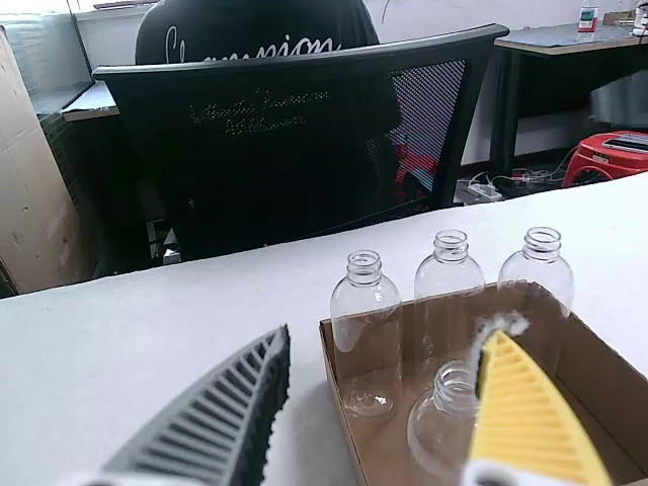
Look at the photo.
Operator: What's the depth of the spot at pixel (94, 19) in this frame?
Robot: Close to 67.4 in.
